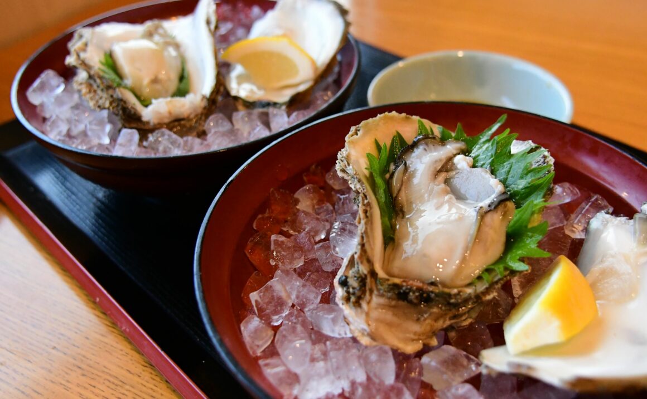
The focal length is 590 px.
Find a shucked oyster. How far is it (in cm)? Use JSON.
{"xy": [429, 227], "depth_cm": 29.4}
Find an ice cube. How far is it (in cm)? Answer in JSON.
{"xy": [448, 366], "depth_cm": 27.5}
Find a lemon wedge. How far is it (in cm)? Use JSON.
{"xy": [551, 310], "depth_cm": 24.9}
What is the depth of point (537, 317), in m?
0.252
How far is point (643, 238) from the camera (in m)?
0.284
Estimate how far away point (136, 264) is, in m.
0.396
